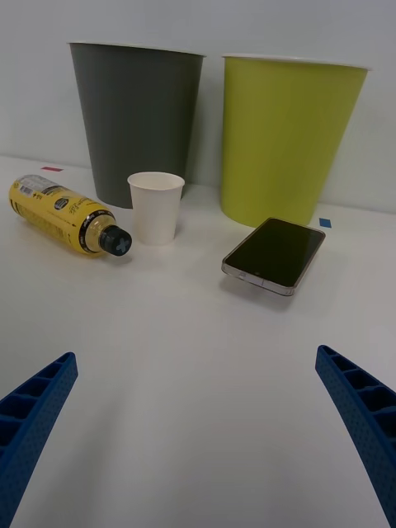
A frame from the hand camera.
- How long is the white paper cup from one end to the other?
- 4 in
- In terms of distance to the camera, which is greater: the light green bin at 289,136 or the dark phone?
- The light green bin
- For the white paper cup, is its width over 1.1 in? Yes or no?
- Yes
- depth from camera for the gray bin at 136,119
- 18 in
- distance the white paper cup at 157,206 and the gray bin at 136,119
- 6 in
